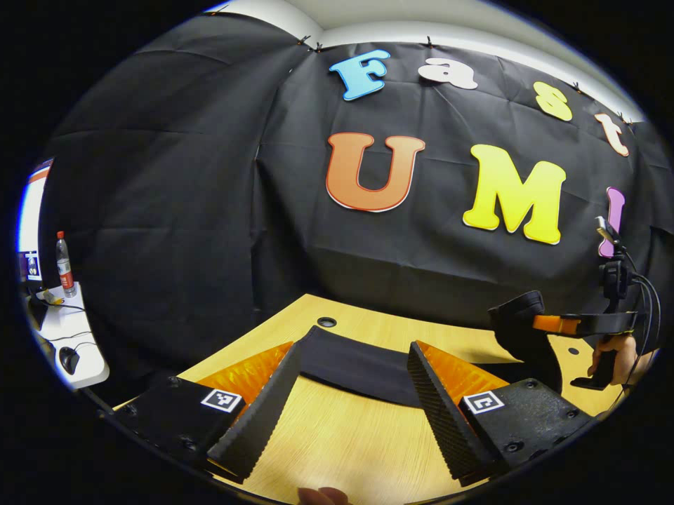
Q: Distance between the tabletop at pixel 326,322 and the point at 364,269 please
Options: 0.13m | 0.08m | 0.05m | 0.20m
A: 0.20m
Q: Between the black cloth wall at pixel 370,266 and the tabletop at pixel 326,322, which is further from where the shot was taken?
Options: the black cloth wall | the tabletop
A: the black cloth wall
Q: From the camera, how far is the point at 466,175?
Options: 1.45m | 0.49m | 1.01m | 0.71m
A: 0.49m
Q: Looking at this photo, what's the depth of the point at 538,175?
Options: 0.05m | 0.20m | 0.40m | 0.10m
A: 0.40m
Q: How far into the scene is the point at 479,226, counting from the camera?
Options: 0.25m | 0.50m
A: 0.50m
Q: How far away from the viewer does the point at 364,269 sit?
Options: 0.31m | 0.63m | 1.27m
A: 0.63m
Q: What distance separates the black cloth wall at pixel 370,266 from the point at 486,346?
Options: 0.91m | 0.61m | 0.41m
A: 0.41m
Q: Estimate, in the real 3D scene, the distance from the point at 536,271 to the point at 439,193.
Options: 0.17m | 0.26m | 0.38m
A: 0.38m
